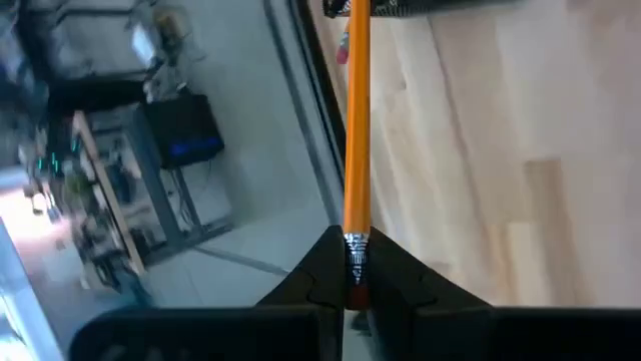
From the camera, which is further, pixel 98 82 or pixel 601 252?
pixel 98 82

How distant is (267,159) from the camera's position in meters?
2.07

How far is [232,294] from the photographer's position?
3.03m

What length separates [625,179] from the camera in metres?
0.21

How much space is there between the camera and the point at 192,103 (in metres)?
2.24

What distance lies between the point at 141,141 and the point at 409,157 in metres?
2.25

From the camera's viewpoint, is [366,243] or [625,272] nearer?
[366,243]

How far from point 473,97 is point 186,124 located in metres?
2.22

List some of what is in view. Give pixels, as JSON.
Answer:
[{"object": "orange pencil", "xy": [358, 131]}]

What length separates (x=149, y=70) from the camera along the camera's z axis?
2522mm

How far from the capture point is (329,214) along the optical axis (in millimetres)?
1806

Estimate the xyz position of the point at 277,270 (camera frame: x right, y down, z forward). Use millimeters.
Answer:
(-343, 651, 2450)

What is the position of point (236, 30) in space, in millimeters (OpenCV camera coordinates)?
(-503, -892, 1877)

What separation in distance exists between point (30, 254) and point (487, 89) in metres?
3.56

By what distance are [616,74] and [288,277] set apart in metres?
0.25

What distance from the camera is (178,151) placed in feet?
6.99

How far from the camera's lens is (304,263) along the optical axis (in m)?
0.08

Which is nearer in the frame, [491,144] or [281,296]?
[281,296]
